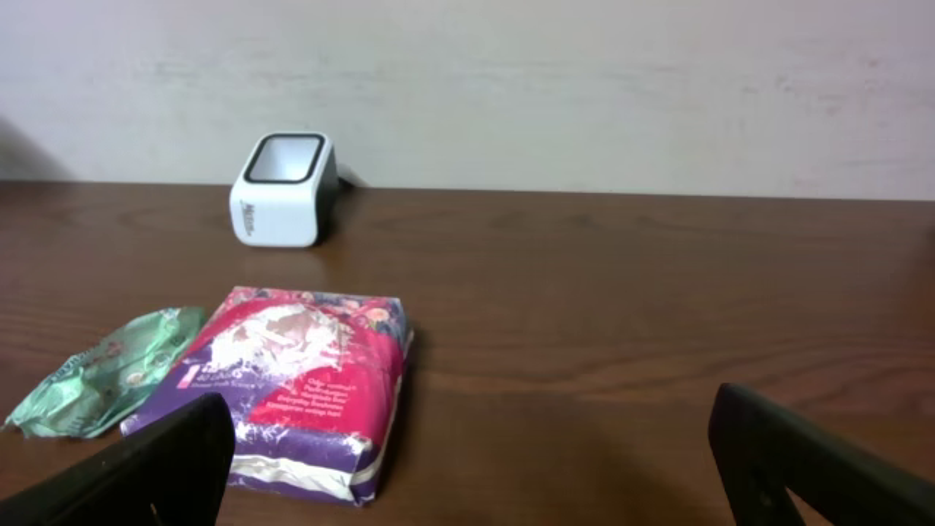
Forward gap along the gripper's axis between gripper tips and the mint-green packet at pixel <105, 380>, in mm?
Approx. 160 mm.
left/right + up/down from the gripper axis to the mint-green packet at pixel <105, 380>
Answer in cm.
You'd move 22.2 cm to the left and 11.6 cm down.
